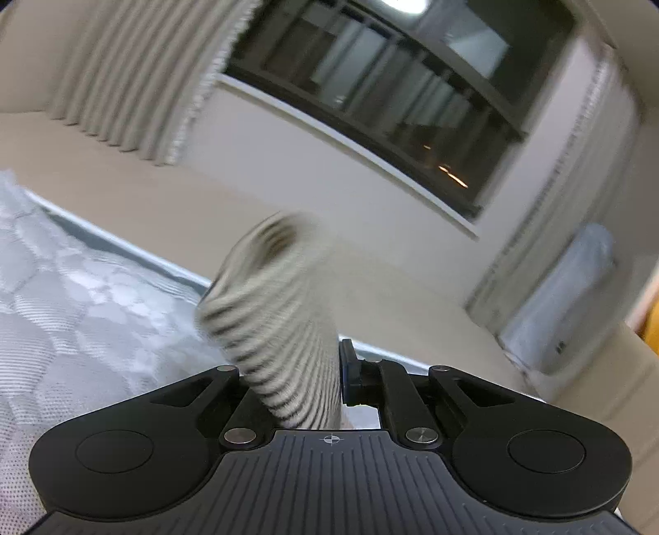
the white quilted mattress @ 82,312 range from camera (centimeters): 19.3
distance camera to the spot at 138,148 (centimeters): 86.1
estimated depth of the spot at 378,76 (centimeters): 104.8
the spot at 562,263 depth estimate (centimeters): 118.7
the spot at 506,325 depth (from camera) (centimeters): 134.5
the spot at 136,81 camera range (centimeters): 73.7
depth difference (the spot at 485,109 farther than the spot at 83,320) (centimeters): 94.4
